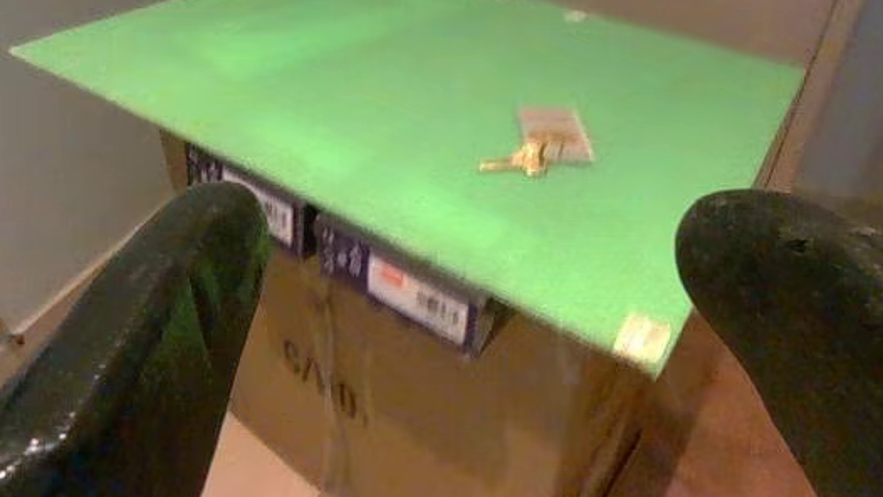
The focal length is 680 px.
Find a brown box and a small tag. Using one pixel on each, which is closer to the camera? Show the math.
Brown box: pixel (479, 464), depth ≈ 53.9 cm
Small tag: pixel (642, 338), depth ≈ 35.9 cm
Comparison: 35.9 < 53.9
Closer: small tag
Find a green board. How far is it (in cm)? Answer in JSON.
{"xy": [358, 84], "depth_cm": 58.4}
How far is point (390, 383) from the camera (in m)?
0.57
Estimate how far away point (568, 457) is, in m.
0.50
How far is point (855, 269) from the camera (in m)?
0.07
